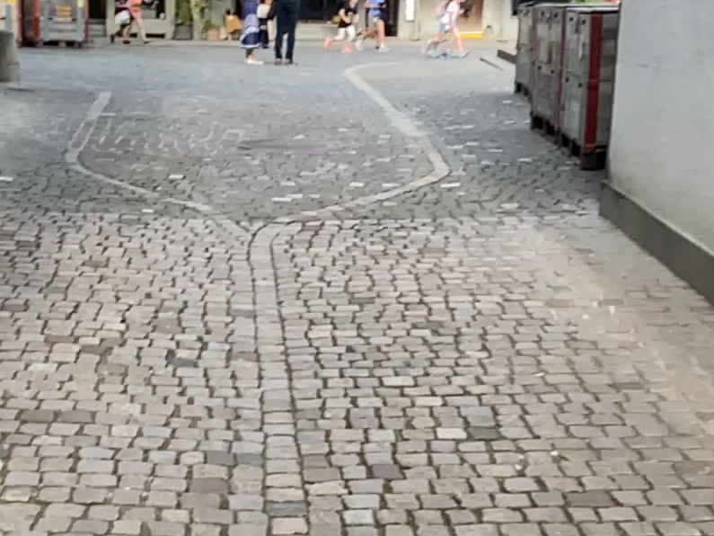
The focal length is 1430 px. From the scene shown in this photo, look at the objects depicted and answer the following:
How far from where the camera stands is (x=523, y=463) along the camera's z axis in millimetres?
3884

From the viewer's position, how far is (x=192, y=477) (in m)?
3.72

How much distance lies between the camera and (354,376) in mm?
4619

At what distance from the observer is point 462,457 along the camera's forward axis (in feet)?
12.9
